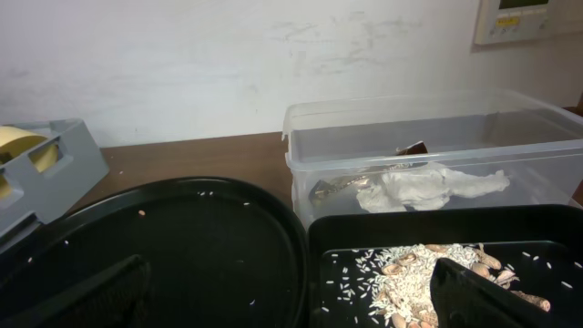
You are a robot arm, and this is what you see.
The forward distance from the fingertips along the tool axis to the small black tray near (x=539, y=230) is 17.5 cm.
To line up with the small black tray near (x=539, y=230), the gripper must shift right.
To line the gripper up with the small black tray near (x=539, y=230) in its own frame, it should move 25.7 cm to the right and 11.7 cm down.
